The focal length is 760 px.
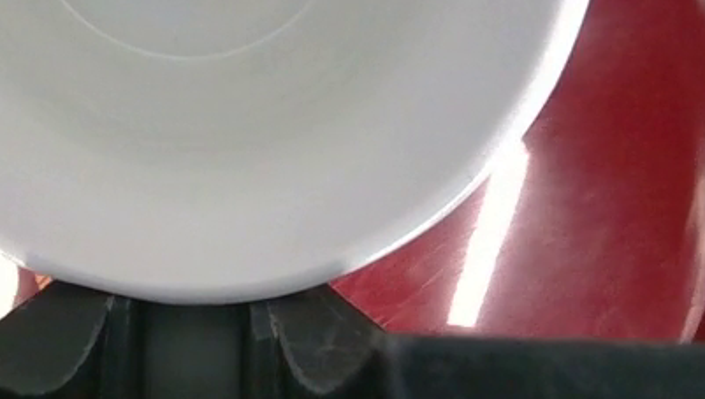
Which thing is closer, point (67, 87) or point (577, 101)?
point (67, 87)

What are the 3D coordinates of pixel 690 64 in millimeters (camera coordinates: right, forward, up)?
(76, 189, 32)

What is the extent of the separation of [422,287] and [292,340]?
125 millimetres

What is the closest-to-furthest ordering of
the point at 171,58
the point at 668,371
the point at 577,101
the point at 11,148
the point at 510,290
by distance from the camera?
the point at 668,371 < the point at 11,148 < the point at 171,58 < the point at 577,101 < the point at 510,290

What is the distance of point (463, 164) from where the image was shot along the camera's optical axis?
94 mm

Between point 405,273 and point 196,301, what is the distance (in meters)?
0.11

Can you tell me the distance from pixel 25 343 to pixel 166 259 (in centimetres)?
2.1

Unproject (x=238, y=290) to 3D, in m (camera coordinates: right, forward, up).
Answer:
(-0.014, 0.095, -0.011)

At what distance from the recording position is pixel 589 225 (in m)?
0.20

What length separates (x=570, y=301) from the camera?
214 mm

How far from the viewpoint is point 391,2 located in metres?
0.10

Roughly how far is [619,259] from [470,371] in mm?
185

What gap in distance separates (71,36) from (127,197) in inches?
1.15

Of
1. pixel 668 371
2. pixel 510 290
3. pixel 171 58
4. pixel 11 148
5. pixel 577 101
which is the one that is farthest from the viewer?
pixel 510 290

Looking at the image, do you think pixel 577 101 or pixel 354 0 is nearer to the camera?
pixel 354 0

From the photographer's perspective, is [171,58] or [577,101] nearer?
[171,58]

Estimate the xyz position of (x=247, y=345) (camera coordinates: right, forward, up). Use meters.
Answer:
(-0.013, 0.093, -0.018)

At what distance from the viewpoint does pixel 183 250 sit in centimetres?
9.4

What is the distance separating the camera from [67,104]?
98 millimetres

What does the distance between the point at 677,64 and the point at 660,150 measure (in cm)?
2.2

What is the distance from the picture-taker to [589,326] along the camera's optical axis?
8.60 inches

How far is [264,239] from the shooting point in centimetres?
9.6

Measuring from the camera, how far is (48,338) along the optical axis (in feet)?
0.26
